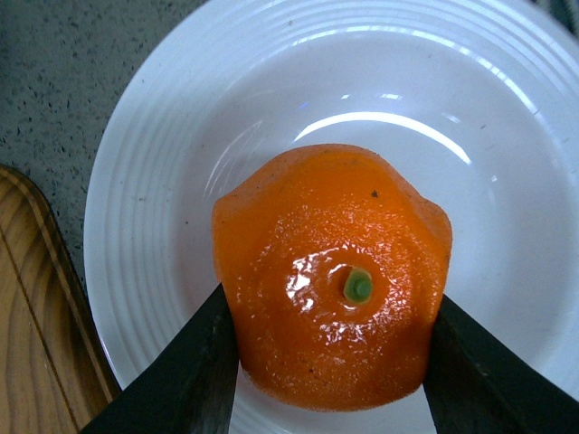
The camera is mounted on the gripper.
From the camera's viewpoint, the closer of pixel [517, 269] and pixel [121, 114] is pixel [121, 114].
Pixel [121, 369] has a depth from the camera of 12 centimetres.
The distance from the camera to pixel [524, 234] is 15 centimetres.
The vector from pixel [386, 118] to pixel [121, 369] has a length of 14 centimetres.
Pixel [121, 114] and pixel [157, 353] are 9 centimetres apart.
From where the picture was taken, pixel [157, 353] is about 13 centimetres away.
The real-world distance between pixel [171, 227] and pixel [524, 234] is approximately 15 centimetres.
